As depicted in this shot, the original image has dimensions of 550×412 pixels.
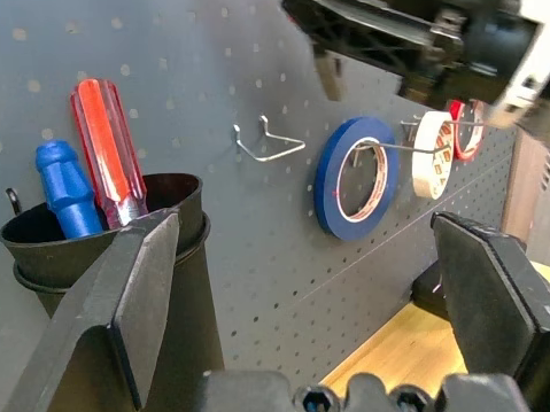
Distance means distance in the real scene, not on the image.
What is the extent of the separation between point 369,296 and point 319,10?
359mm

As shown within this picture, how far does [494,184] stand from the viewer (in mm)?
710

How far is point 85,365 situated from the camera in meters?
0.077

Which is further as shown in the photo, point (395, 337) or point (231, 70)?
point (395, 337)

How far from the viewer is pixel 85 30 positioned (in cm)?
22.8

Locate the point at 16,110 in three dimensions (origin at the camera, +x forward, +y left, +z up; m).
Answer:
(0.216, 0.124, 0.046)

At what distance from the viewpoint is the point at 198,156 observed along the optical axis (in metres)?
0.299

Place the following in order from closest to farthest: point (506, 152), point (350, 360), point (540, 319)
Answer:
point (540, 319) < point (350, 360) < point (506, 152)

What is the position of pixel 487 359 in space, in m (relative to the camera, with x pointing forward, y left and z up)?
(0.094, -0.044, -0.032)

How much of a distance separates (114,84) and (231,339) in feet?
0.742

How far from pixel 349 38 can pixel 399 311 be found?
42.8cm

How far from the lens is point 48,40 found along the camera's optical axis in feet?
0.714

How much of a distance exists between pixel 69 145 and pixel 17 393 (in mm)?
170

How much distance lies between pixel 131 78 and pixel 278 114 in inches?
4.76

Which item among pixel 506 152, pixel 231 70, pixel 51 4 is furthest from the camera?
pixel 506 152

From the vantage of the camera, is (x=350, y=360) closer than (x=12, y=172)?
No

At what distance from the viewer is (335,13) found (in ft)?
0.730

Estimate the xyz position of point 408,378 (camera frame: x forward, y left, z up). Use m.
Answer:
(0.486, -0.143, -0.185)

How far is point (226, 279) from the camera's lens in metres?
0.349

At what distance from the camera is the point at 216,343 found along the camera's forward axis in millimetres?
219

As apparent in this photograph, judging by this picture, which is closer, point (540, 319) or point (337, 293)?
point (540, 319)

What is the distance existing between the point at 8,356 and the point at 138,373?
200mm

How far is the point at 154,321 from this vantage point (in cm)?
10.4
